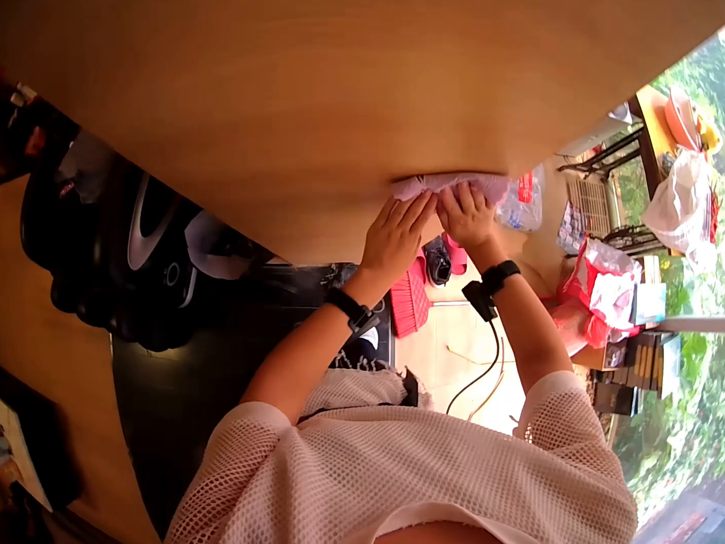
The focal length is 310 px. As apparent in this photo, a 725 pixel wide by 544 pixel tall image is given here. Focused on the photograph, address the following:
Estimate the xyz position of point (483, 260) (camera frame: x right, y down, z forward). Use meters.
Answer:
(0.180, -0.017, 0.442)

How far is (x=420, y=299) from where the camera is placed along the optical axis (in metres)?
1.340

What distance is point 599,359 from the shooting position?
3.766 feet

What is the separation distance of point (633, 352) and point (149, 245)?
2157mm

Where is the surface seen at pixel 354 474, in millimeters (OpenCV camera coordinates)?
(-7, 150, 196)

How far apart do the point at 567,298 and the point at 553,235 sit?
0.389 m

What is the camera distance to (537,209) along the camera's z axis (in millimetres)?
1252

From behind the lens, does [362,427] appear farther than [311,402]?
No

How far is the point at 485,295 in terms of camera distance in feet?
1.454

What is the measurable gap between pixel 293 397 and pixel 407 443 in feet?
0.473

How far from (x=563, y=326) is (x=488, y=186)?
1.172 m

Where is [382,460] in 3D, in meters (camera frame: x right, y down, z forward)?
(0.014, 0.148, 0.213)

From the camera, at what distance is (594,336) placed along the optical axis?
1.068 meters

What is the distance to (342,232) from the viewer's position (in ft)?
3.360

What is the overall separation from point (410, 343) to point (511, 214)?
29.98 inches

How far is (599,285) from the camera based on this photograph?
993 mm

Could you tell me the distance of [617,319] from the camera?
105.9 centimetres

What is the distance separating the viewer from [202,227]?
44.03 inches

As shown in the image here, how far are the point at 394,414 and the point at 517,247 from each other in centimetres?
138.2
